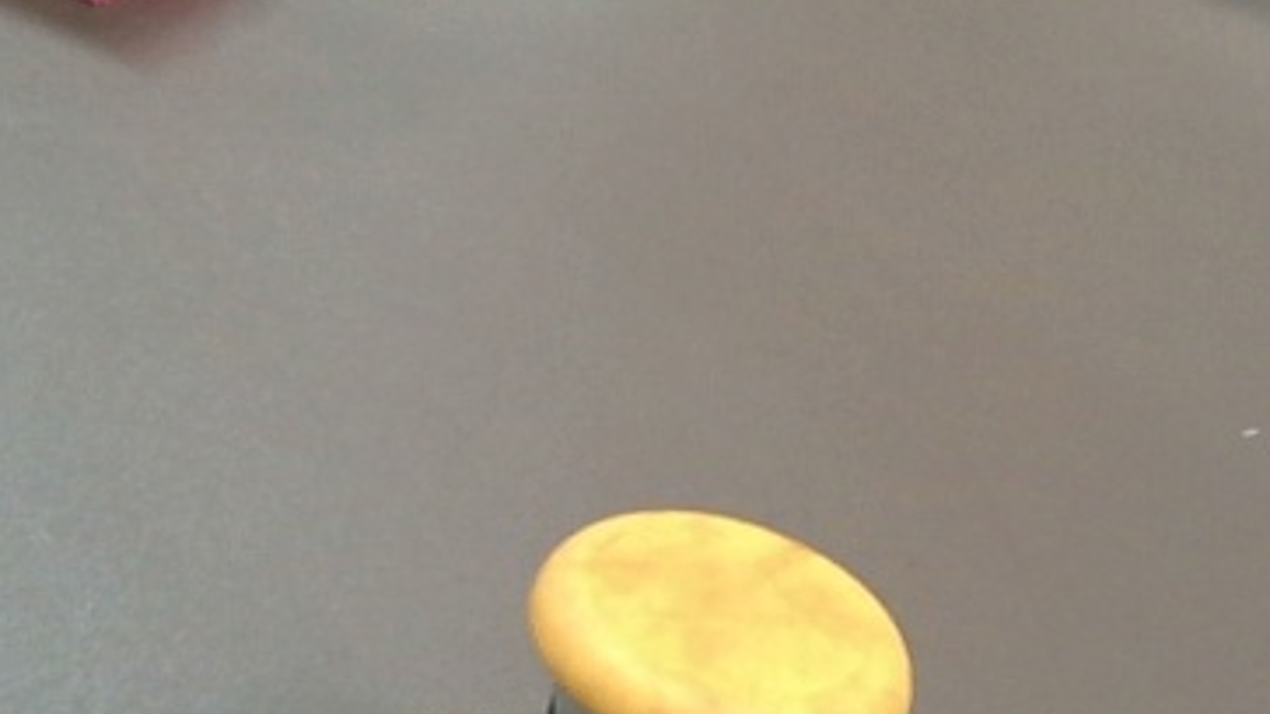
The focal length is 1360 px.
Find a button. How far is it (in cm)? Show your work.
Pixel: (722, 642)
Edge pixels: (531, 602), (911, 697)
Size in the image = sqrt((911 - 531)^2 + (697 - 602)^2) = 392 px
Real size ≈ 3.7 cm
Depth = focal length * real size / size in the image = 1360 * 3.7 / 392 = 12.8 cm
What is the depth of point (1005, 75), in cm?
46.2
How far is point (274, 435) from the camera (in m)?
0.250
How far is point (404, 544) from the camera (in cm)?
23.7
